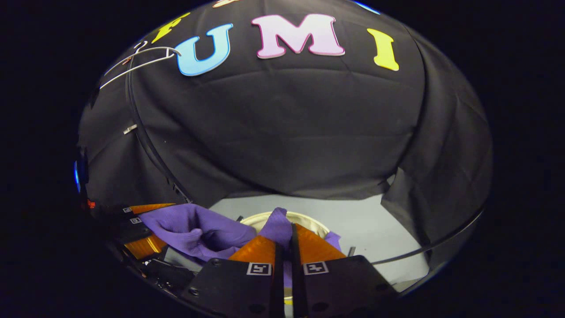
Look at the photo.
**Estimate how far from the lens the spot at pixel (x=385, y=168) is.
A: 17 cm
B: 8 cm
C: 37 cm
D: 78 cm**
D

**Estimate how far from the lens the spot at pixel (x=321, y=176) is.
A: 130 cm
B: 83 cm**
B

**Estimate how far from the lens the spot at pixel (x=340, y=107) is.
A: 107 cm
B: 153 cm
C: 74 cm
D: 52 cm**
D

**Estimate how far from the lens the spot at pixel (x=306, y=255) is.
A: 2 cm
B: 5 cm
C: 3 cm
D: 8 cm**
D

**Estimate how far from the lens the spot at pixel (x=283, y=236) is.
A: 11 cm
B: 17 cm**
A

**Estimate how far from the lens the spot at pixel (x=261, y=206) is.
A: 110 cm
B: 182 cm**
A

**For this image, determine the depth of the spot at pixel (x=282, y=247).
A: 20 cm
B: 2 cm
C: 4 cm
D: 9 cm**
D

